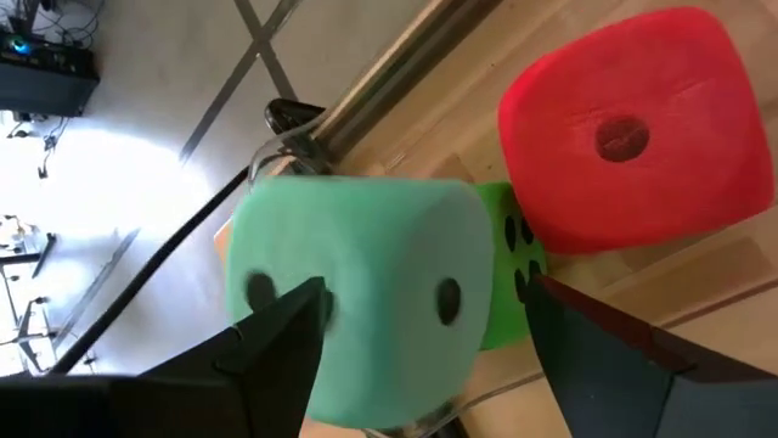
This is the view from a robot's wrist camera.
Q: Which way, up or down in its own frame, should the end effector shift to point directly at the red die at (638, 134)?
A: Move up.
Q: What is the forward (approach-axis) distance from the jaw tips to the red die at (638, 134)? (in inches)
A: About 1.7 in along the axis.
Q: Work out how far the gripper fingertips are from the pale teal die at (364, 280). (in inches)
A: That's about 0.7 in.
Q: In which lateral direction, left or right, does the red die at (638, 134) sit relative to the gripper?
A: Right, as far as I can tell.
